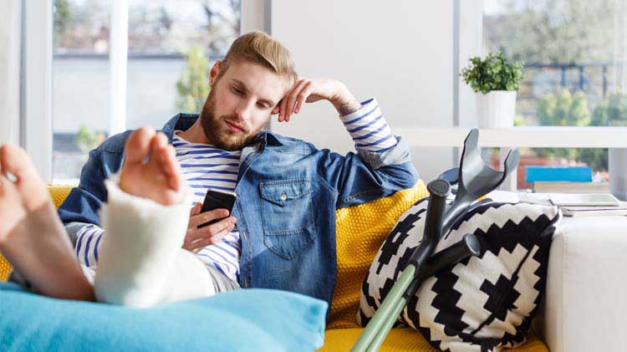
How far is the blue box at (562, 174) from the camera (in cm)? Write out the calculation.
Endpoints: (525, 174), (592, 174)
Physical span ≈ 22.2 cm
Apparent span = 592 − 525 = 67 px
Focal length ≈ 810 px
Distance from the camera = focal length × physical span / apparent span = 810 × 22.2 / 67 = 268.4 cm
